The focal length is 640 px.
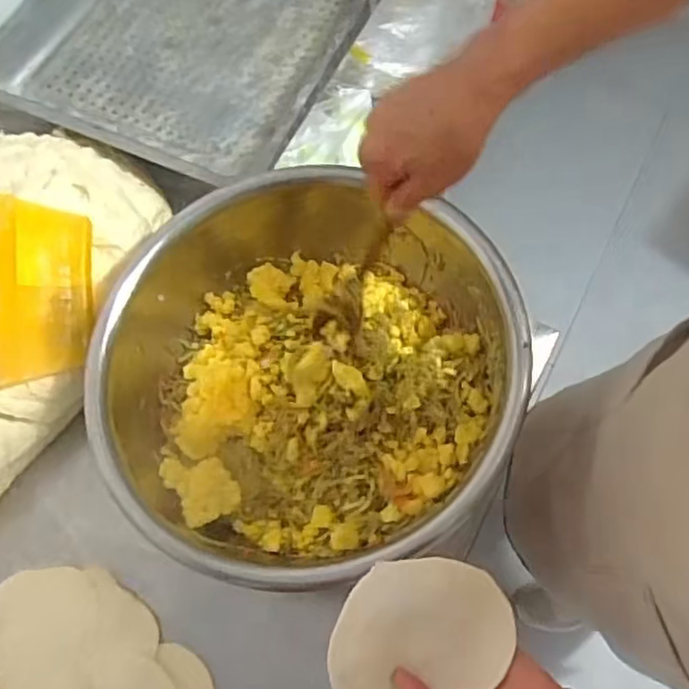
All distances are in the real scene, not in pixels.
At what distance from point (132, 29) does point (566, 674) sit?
130.4 centimetres

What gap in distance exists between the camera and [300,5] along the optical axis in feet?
2.813

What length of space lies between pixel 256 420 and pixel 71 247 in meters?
0.261

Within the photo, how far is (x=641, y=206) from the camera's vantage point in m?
1.797

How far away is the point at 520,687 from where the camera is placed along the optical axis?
0.381m

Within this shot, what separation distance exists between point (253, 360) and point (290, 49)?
1.464ft

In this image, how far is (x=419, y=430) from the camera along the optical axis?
58.4 centimetres

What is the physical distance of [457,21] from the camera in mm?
1093

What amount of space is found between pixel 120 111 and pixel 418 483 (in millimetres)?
595

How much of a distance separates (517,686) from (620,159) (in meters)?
1.755

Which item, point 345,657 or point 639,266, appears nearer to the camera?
point 345,657

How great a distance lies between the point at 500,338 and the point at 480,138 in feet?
0.752

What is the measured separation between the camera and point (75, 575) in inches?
25.74

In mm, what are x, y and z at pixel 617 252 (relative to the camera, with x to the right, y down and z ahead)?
(809, -266, 1800)

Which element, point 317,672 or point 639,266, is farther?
point 639,266

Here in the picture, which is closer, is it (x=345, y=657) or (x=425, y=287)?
(x=345, y=657)

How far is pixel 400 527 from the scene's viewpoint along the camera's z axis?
55.4cm

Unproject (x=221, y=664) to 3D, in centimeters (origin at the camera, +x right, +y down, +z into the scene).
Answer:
(-11.9, 32.1, 63.6)

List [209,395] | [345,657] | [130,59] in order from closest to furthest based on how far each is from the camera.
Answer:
1. [345,657]
2. [209,395]
3. [130,59]

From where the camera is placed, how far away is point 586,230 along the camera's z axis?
1.815 meters

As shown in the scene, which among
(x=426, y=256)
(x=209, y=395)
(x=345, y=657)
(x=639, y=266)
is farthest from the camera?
(x=639, y=266)

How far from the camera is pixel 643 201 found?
182.5cm

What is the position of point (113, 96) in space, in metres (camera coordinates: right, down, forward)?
(-0.278, -0.304, 0.842)
